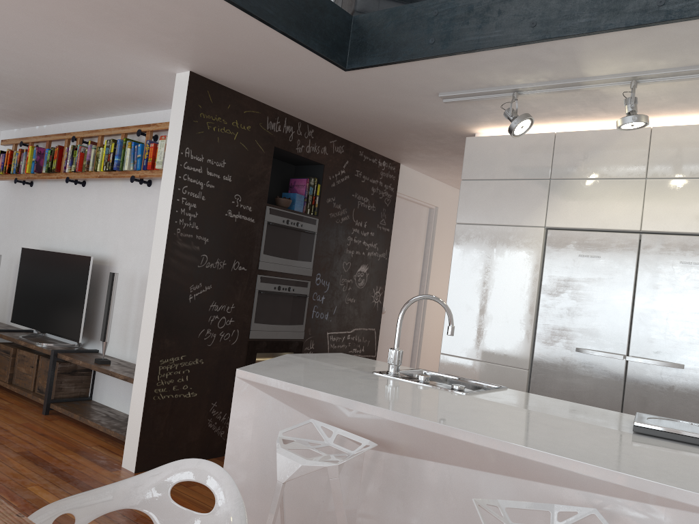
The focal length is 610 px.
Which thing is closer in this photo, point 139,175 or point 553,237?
point 553,237

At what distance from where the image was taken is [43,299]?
530 cm

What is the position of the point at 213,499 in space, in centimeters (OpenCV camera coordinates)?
(-77, 135, 343)

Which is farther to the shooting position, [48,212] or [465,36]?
[48,212]

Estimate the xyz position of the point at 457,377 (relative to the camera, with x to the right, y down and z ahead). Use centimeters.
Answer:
(55, 58, 305)

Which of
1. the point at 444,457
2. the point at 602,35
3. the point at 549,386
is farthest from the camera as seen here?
the point at 549,386

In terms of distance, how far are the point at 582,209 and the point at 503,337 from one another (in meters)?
0.95

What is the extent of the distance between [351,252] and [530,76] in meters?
2.43

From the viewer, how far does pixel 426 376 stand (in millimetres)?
2715

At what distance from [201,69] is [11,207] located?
12.1 ft

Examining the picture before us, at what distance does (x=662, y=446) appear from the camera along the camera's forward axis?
6.59 feet

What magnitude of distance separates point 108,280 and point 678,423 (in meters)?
4.32

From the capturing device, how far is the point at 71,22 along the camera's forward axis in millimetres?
3237

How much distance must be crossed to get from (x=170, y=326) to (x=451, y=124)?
7.66 ft

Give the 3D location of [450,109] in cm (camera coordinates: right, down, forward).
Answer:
(65, -98, 390)

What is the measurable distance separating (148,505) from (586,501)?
130cm

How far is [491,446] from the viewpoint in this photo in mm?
1934

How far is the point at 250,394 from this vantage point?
263 centimetres

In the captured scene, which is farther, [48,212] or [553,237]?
[48,212]

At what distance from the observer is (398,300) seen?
6.06 m

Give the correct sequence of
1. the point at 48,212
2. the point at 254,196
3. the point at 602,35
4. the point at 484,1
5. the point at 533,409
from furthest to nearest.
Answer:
the point at 48,212
the point at 254,196
the point at 484,1
the point at 602,35
the point at 533,409

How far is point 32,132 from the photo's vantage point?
6191 mm

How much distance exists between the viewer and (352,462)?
93.6 inches
